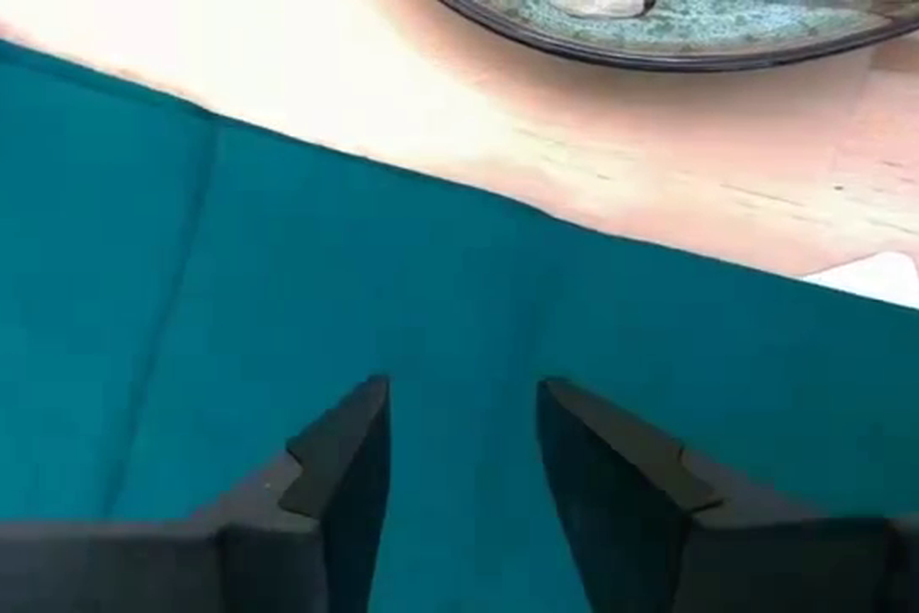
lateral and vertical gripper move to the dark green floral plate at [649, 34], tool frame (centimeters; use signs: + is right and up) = (5, 7)
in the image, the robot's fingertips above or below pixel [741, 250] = below
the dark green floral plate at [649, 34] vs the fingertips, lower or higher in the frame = higher
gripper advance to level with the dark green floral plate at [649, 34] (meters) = 0.05
